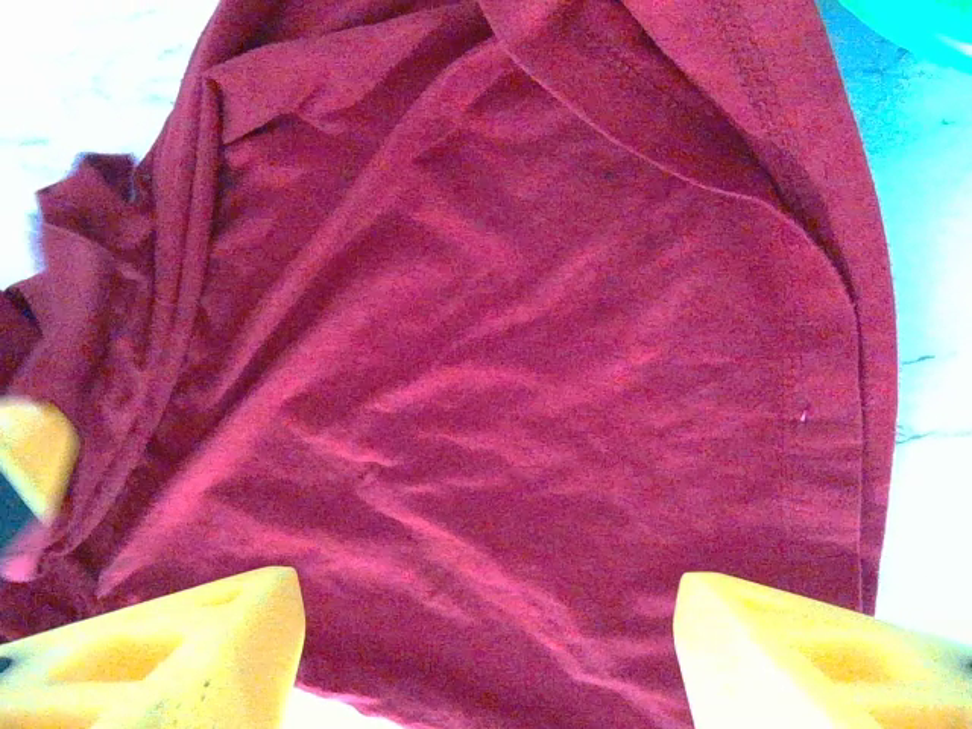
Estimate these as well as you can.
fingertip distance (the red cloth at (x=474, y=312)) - 173 mm
